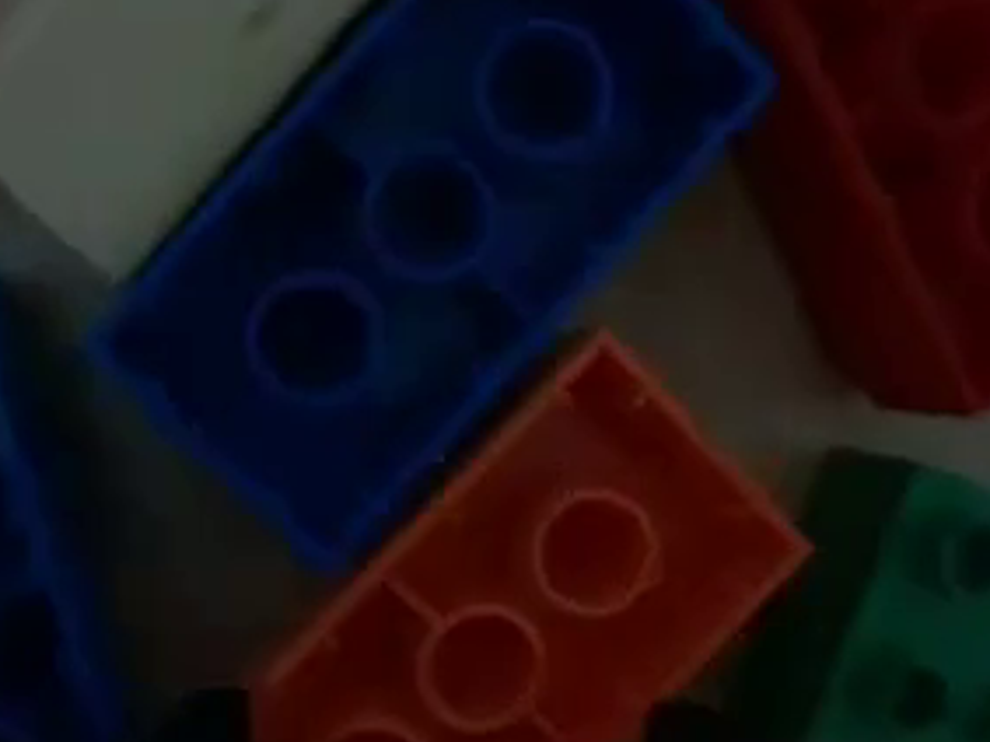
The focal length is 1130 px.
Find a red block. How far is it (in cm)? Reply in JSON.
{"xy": [963, 152], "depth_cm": 11.1}
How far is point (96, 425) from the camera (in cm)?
12.8
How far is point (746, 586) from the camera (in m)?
0.106
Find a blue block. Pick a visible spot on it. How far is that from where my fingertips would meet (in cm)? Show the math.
Where the fingertips would meet: at (459, 732), depth ≈ 10.9 cm
Blue block: at (543, 82), depth ≈ 10.3 cm
Forward = object depth - fingertip depth = 10.3 - 10.9 = -0.6 cm
Right of the fingertips ≈ 0.7 cm
Down from the fingertips ≈ -6.0 cm
Total distance = √(forward² + right² + down²) = √((-0.6)² + 0.7² + (-6.0)²) = 6.1 cm
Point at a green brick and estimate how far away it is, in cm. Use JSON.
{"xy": [942, 638], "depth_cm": 11.8}
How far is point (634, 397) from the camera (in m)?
0.102
